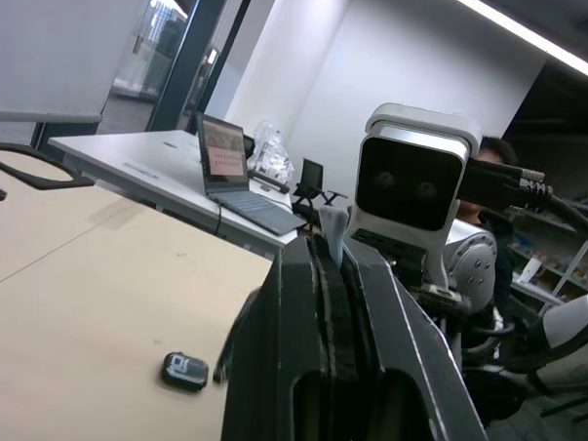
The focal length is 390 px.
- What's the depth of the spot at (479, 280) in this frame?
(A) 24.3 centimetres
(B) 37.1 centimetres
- A
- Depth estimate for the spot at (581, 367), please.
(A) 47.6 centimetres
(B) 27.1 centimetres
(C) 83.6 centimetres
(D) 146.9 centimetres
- B
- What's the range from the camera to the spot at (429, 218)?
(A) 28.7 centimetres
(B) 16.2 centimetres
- B
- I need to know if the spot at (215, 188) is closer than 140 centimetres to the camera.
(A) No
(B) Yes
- B
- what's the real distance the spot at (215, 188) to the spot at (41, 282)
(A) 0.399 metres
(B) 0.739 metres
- B
